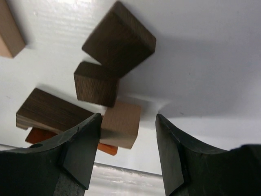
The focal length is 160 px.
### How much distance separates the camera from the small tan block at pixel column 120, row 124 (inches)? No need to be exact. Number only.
5

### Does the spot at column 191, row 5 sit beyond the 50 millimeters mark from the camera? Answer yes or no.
yes

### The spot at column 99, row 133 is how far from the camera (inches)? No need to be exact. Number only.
5

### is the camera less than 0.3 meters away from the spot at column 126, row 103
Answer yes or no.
yes

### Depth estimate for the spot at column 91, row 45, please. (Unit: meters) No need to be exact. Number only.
0.09

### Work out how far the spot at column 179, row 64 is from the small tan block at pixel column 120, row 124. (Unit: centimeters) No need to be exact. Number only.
6

